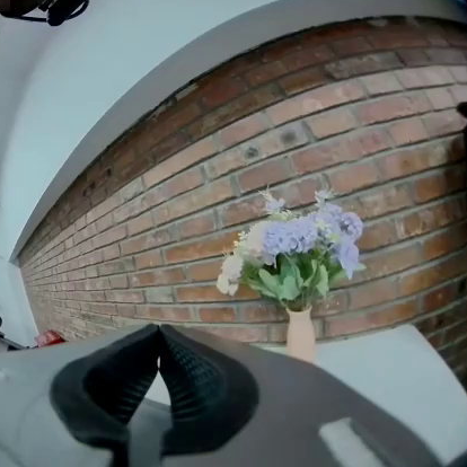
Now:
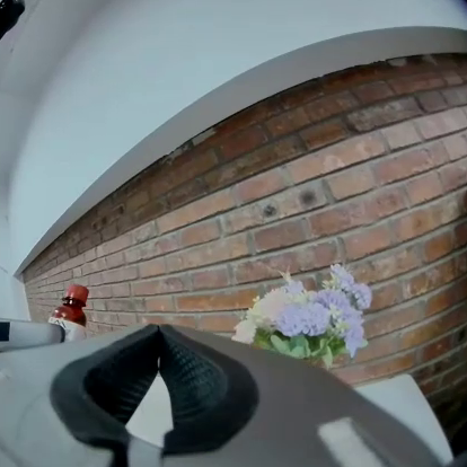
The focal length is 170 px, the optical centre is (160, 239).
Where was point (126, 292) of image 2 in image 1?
[116, 253]
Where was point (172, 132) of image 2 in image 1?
[153, 85]
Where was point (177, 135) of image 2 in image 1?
[158, 88]
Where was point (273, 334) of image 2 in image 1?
[261, 268]
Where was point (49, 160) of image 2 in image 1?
[37, 133]
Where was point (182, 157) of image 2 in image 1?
[166, 112]
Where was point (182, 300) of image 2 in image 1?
[170, 252]
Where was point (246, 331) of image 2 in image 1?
[232, 266]
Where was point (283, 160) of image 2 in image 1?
[263, 106]
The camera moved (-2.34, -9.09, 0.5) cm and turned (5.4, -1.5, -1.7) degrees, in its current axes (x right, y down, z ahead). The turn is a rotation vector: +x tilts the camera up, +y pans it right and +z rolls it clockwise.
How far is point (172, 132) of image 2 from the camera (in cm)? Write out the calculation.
In image 1: (153, 85)
Lens distortion: too large to triangulate
Estimated depth ≈ 35.3 cm
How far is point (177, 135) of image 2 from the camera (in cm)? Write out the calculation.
In image 1: (158, 88)
Lens distortion: too large to triangulate
Estimated depth ≈ 36.9 cm
